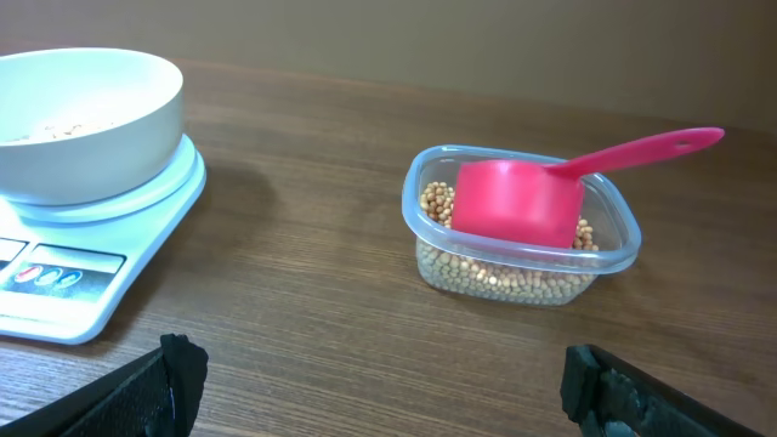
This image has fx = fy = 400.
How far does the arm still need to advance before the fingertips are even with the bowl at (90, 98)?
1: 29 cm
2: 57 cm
1: 29 cm
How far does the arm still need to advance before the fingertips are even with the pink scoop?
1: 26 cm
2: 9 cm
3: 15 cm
3: 15 cm
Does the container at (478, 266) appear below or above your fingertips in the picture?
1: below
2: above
2: above
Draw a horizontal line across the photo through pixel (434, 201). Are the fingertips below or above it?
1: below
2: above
1: below
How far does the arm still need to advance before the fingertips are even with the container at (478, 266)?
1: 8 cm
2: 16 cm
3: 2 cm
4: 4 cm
2: 16 cm
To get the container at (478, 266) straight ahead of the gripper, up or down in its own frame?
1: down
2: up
1: down
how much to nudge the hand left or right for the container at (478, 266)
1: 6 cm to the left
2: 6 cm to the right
2: 6 cm to the right
